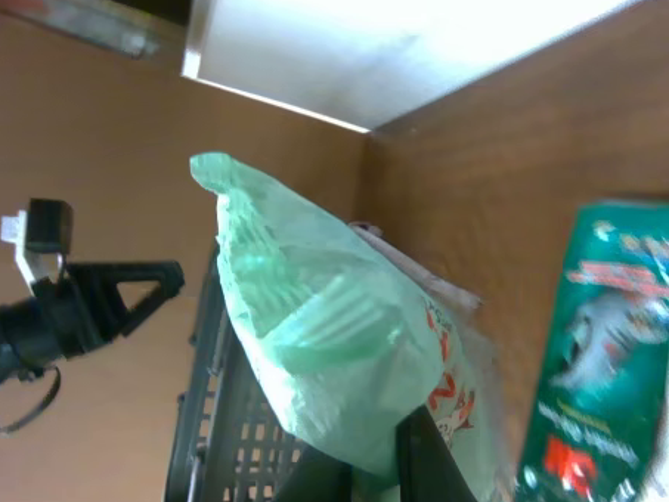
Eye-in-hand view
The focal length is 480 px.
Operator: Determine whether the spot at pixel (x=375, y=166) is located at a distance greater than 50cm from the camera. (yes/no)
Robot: yes
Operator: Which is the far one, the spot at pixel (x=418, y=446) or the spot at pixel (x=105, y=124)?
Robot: the spot at pixel (x=105, y=124)
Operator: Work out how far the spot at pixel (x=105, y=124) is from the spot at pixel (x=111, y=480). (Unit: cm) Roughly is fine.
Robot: 64cm
